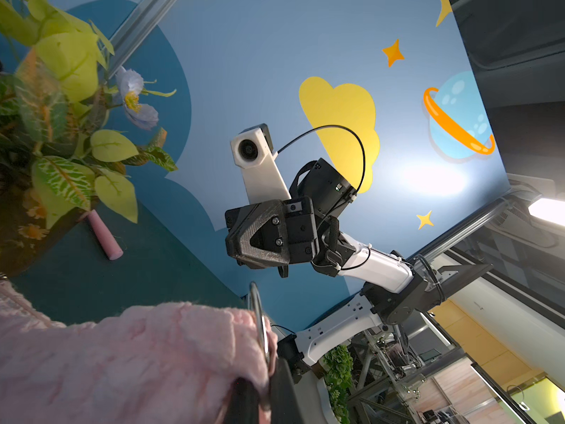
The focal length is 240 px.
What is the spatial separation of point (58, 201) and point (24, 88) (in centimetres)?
7.9

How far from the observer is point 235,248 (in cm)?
18.6

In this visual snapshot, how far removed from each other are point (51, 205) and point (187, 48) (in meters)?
0.54

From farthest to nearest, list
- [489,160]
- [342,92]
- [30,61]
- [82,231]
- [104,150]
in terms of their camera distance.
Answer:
[489,160]
[342,92]
[82,231]
[104,150]
[30,61]

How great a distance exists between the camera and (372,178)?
745 mm

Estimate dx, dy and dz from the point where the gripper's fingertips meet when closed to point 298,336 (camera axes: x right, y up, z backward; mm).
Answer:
(43, -237, -487)

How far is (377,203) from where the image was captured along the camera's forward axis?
2.522 ft

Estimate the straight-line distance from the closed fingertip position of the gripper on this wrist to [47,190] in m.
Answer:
0.22

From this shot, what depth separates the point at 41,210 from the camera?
0.749 feet

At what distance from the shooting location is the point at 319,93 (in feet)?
2.15

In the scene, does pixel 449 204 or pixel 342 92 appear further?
pixel 449 204

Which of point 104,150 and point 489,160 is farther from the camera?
point 489,160

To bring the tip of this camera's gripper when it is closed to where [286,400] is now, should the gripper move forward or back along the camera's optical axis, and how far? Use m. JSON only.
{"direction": "back", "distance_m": 0.026}

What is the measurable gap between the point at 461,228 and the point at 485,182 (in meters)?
0.15

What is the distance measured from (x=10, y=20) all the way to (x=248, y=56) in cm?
46.3

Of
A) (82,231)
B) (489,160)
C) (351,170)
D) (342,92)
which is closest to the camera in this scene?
(82,231)

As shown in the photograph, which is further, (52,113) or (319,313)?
(319,313)

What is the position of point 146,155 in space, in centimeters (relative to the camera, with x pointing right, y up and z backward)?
(-17.8, 6.8, -30.1)

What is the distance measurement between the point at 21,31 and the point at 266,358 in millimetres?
353

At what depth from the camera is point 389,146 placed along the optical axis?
2.379ft

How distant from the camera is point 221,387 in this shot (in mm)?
84

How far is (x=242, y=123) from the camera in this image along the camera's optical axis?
0.64 metres

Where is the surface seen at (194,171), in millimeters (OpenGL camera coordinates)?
(-248, 102, -653)

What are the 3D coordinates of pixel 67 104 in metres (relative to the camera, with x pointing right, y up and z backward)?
(-0.180, 0.083, -0.191)

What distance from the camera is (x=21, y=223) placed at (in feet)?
0.76

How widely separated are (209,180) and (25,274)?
431 millimetres

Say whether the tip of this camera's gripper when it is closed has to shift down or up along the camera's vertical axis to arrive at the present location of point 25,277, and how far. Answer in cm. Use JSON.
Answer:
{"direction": "down", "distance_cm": 2.4}
